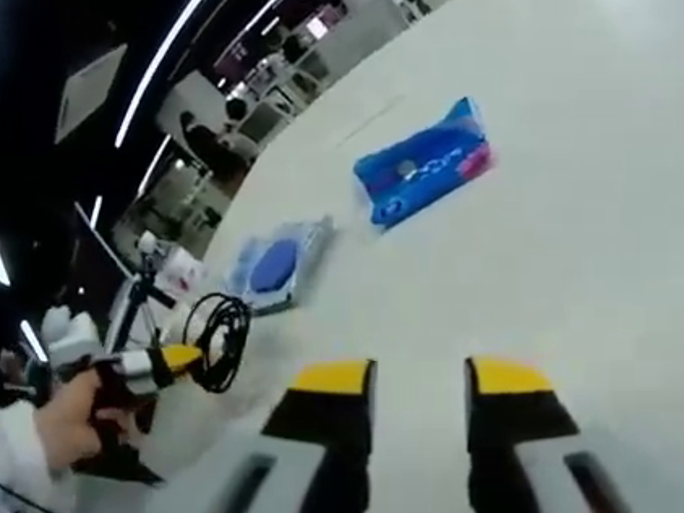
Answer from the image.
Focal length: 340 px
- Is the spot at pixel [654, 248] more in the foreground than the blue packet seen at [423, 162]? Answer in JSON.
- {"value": true}
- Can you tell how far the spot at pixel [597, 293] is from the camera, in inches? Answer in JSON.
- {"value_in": 5.2}
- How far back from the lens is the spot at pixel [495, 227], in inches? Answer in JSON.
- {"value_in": 8.3}
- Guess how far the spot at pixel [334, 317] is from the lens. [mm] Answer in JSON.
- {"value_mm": 297}
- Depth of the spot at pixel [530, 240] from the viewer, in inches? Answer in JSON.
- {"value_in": 7.2}
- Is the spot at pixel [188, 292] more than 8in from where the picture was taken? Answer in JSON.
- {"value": true}
